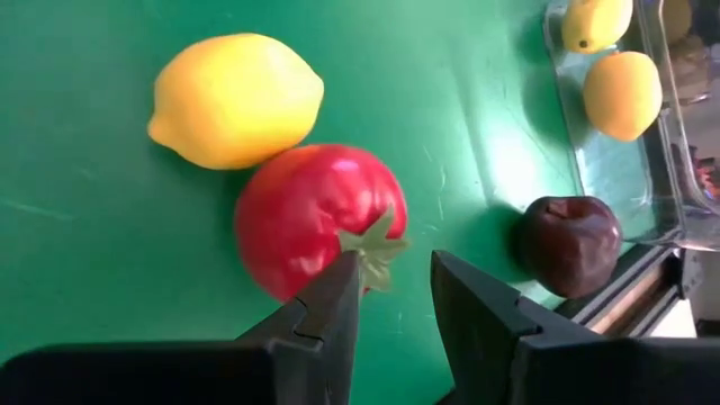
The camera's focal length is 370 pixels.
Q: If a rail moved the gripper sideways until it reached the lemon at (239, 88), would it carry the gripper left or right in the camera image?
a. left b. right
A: a
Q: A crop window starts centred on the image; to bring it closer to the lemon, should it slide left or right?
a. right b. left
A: b
